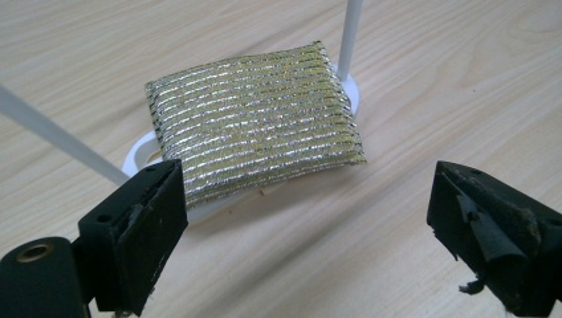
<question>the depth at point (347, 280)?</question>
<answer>About 0.172 m.</answer>
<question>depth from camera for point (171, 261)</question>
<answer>About 0.182 m.</answer>
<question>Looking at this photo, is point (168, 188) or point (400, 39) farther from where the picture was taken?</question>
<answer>Point (400, 39).</answer>
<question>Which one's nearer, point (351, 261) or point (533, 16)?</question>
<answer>Point (351, 261).</answer>
